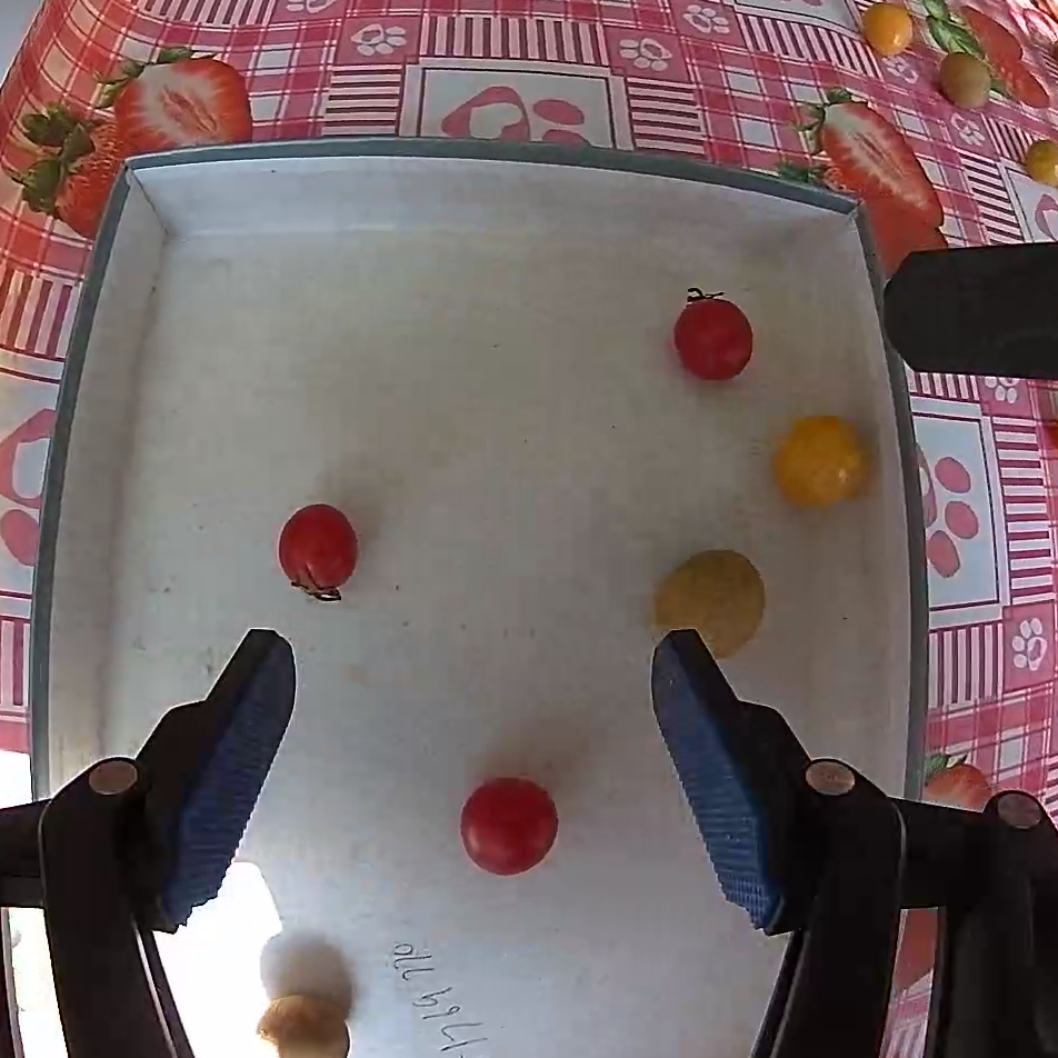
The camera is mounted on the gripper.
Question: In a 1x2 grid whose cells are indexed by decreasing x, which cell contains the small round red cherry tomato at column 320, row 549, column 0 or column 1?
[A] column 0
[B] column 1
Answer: [B] column 1

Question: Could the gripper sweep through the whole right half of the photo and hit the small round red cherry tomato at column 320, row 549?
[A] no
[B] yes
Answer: [A] no

